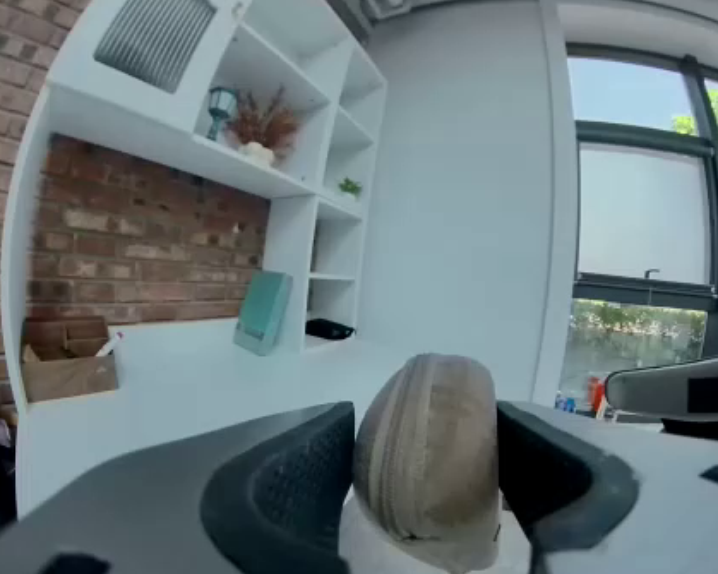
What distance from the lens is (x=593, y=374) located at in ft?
3.10

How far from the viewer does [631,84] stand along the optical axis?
720mm

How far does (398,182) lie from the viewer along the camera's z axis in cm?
109.7

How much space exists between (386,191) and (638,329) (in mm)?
1455

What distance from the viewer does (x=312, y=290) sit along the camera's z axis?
113.1 centimetres

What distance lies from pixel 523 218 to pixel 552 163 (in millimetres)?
269

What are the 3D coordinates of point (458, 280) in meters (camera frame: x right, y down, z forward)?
(0.382, -0.025, 0.950)

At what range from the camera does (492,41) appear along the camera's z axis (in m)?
0.88

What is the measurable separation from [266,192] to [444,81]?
3.264 ft

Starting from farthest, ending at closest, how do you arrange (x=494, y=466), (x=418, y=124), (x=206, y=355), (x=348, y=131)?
(x=418, y=124), (x=348, y=131), (x=206, y=355), (x=494, y=466)

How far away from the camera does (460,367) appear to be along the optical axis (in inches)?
3.36

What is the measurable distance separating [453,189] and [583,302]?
0.88 metres

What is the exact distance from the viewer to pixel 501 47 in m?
0.86

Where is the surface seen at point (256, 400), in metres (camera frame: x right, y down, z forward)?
(-0.216, 0.229, 0.514)

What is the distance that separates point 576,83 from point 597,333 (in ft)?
4.80

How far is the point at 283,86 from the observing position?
68.6 centimetres

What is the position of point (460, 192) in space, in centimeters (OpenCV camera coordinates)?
(40.0, -38.8, 95.6)

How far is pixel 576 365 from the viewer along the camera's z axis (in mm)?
996

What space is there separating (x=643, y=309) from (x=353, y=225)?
4.864 ft

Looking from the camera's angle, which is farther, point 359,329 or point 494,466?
point 359,329

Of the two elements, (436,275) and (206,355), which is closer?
(206,355)

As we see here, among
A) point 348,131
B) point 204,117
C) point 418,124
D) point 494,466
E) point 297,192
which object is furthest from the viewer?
point 418,124
